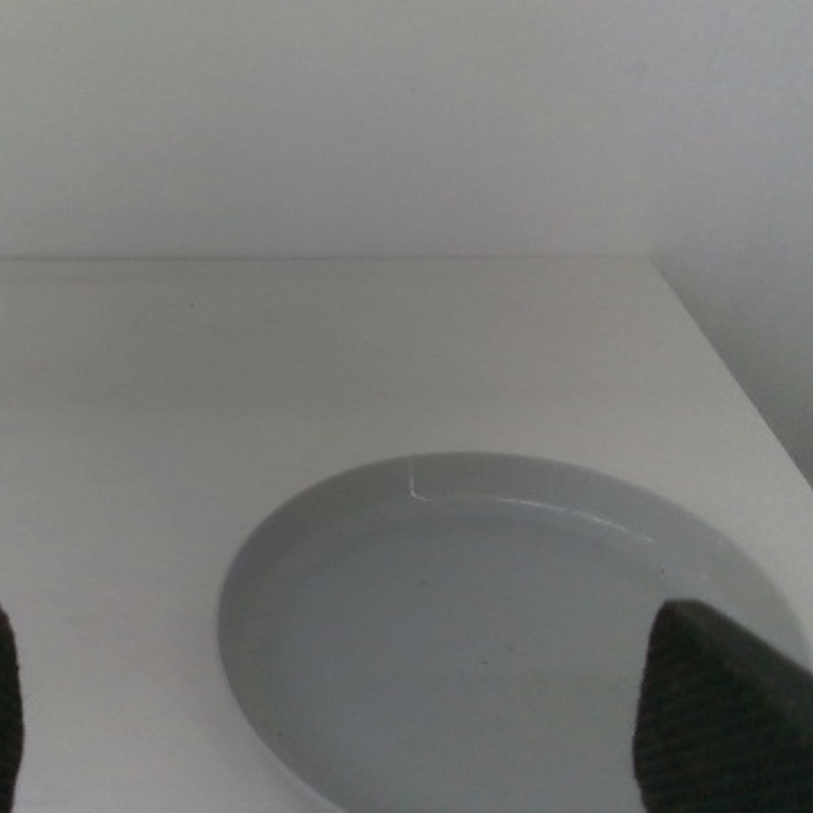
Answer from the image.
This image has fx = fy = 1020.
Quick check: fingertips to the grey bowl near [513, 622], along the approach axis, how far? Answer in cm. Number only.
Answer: 20.6
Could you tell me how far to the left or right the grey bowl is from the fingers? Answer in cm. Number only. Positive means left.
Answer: -7.6
